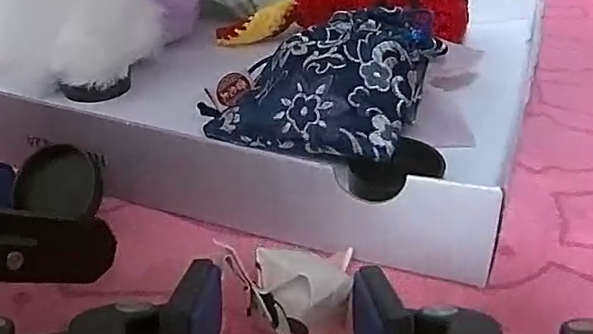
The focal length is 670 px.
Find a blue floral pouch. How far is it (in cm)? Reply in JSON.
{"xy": [340, 88], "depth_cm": 23.2}
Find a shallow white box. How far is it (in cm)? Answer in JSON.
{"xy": [437, 232], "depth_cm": 18.3}
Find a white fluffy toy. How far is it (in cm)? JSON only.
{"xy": [68, 29], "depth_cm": 29.0}
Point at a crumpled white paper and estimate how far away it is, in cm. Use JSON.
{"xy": [298, 285], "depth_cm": 13.4}
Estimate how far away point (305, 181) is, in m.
0.191
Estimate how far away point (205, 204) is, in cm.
21.4
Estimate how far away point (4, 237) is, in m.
0.147
